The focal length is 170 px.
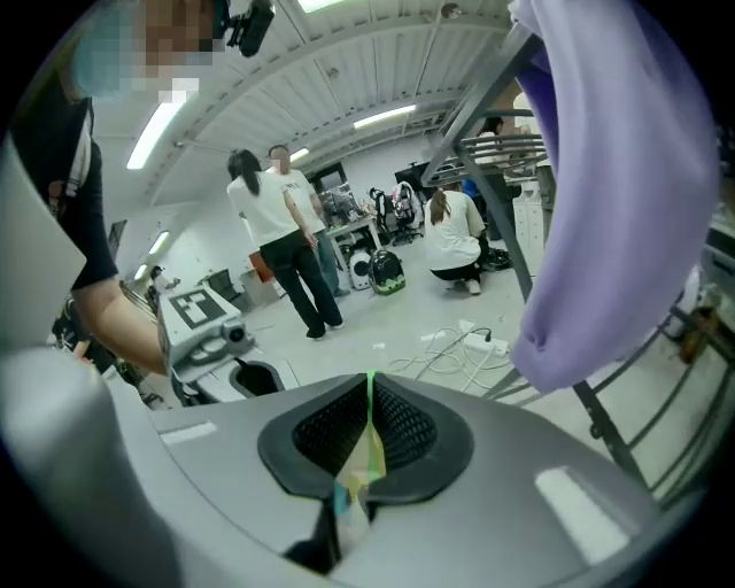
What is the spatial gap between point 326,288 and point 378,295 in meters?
0.597

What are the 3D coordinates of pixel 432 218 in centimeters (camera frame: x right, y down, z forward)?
(44.4, -50.0, 115.0)

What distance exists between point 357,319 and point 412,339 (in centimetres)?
57.9

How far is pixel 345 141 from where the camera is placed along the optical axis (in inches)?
128.78

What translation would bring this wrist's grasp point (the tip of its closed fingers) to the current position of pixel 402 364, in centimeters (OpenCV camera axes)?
(18.7, 36.7, 80.0)

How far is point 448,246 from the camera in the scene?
1.098 meters

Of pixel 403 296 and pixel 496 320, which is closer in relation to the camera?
pixel 496 320

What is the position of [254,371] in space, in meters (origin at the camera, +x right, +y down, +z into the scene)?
(-0.127, 0.091, 0.159)

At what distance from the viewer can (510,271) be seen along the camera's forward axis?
1.280 metres

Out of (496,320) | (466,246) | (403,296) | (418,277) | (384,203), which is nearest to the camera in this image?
(496,320)

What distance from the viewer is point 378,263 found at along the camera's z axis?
164.7 cm

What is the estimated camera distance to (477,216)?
1071mm

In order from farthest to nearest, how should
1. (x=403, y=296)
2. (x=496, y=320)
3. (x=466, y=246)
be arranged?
(x=403, y=296) → (x=466, y=246) → (x=496, y=320)

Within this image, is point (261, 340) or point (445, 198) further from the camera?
point (261, 340)

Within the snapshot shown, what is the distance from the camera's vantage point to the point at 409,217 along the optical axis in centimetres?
333.6

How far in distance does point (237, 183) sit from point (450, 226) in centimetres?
142.1

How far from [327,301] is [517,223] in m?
2.183

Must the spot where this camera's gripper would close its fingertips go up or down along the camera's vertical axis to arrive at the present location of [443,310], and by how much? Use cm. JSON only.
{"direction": "down", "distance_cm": 10.4}

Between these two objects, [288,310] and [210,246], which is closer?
[288,310]

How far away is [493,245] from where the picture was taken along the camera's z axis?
1939 mm

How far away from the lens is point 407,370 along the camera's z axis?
33.82 inches

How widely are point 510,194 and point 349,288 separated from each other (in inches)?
92.54

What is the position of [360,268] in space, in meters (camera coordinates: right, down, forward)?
(-0.112, -0.230, 1.916)

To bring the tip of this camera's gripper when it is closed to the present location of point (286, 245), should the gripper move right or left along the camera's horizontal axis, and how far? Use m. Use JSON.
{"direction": "left", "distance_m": 0.570}

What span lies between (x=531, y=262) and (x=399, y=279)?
1.290 meters

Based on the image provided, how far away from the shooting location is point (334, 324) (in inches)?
56.18

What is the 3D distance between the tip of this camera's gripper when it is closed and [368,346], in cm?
108.5
